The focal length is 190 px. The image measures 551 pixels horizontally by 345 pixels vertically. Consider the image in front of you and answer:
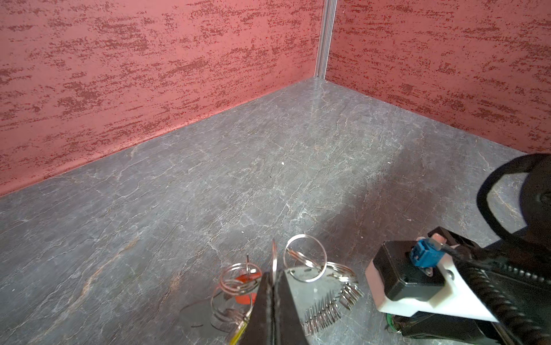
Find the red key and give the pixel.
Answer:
(246, 298)

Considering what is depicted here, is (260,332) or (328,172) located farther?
(328,172)

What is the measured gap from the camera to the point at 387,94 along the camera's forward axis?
681 millimetres

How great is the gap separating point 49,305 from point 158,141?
0.32 meters

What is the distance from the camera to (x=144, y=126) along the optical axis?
0.49m

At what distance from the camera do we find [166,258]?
10.94 inches

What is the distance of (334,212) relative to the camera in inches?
13.14

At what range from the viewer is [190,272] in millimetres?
265

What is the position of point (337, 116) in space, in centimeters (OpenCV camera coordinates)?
(18.7, -14.8, 56.3)

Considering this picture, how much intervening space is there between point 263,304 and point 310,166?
35.7 centimetres

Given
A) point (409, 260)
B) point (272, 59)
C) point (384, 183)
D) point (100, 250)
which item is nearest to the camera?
point (409, 260)

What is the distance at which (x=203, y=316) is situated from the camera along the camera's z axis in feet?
0.76

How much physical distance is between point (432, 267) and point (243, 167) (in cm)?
33.6

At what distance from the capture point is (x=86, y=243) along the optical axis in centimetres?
29.2

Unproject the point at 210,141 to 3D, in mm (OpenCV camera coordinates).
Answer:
(-154, -68, 475)

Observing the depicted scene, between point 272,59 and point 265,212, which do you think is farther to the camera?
point 272,59

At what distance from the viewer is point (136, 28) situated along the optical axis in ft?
1.27

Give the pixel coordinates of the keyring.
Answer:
(307, 262)

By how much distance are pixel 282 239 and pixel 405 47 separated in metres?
0.66

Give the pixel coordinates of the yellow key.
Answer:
[239, 330]
